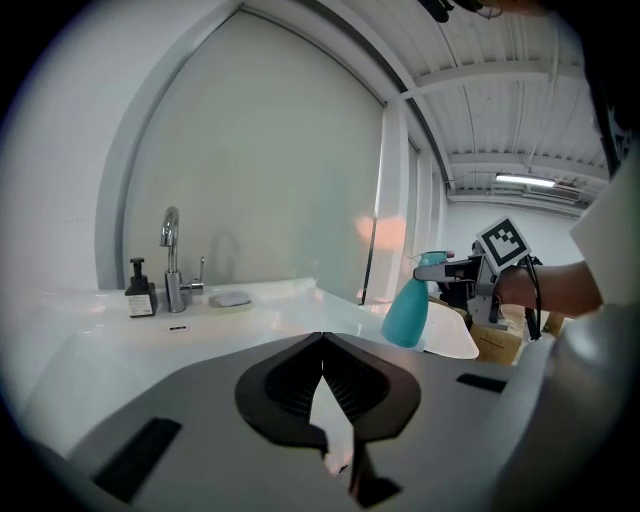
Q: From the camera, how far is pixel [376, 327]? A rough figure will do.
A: about 0.39 metres
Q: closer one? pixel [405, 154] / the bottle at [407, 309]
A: the bottle at [407, 309]
